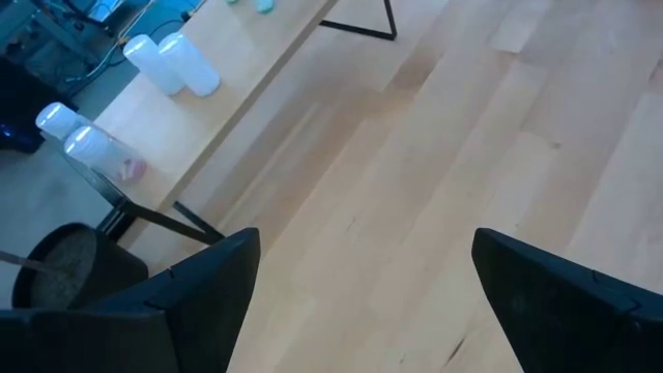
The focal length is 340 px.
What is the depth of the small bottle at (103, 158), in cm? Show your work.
True size ≈ 3.5 cm
Edges: (97, 170), (115, 139)
Apparent size = sqrt((115 - 97)^2 + (170 - 139)^2) = 36 px
Distance from the camera = focal length * true size / apparent size = 340 * 3.5 / 36 = 33.1 cm
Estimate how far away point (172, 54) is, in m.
0.329
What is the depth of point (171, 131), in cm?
36.5
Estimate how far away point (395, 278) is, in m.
0.366
